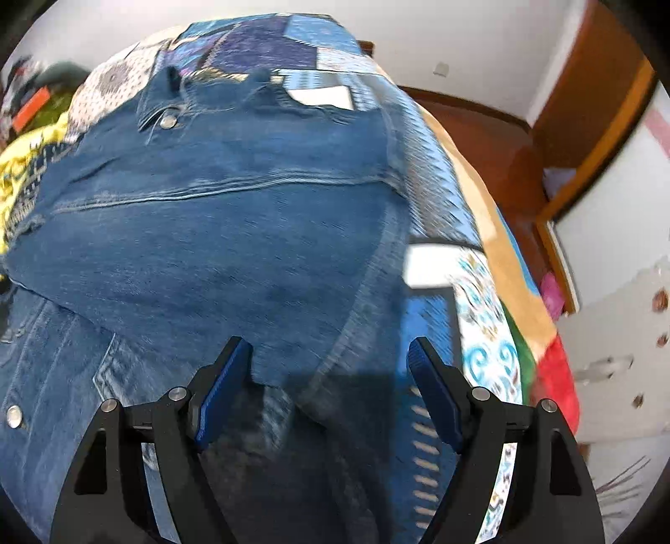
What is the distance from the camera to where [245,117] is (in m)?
0.21

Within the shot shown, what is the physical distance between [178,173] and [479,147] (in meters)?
1.44

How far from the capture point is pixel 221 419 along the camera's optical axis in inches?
2.88

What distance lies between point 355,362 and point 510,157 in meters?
1.59

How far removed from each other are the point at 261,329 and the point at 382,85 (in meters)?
0.38

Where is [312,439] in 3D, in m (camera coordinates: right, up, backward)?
(-0.006, -0.073, -0.099)

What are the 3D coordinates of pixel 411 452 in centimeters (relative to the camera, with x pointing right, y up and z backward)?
(4.4, -9.1, -10.6)

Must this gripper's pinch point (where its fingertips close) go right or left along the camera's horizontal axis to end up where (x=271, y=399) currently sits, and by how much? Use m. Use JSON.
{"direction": "left", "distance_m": 0.026}

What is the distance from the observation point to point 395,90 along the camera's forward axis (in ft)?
0.95

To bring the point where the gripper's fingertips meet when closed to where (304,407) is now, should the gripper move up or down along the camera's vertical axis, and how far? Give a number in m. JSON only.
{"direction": "down", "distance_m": 0.022}

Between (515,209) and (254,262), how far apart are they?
3.978ft

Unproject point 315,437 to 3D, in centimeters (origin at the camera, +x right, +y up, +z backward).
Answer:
(-0.5, -7.2, -10.0)

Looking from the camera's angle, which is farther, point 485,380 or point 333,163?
point 333,163

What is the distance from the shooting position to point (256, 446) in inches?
3.78

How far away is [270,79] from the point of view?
242 millimetres

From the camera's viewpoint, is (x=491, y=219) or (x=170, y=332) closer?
(x=170, y=332)

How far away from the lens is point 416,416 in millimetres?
115

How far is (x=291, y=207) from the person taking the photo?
0.14 meters

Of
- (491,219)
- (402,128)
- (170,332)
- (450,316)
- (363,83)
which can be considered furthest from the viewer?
(363,83)

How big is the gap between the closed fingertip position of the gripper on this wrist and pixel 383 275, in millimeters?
47

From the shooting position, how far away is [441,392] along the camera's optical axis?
0.08 metres

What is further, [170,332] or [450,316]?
[450,316]

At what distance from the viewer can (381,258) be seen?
136 mm

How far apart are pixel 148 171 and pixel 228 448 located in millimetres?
218

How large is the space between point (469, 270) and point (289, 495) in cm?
16.4

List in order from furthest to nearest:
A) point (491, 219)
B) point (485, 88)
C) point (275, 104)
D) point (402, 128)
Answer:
point (485, 88) → point (275, 104) → point (491, 219) → point (402, 128)

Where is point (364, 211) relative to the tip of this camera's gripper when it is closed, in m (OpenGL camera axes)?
(0.020, 0.073, -0.011)
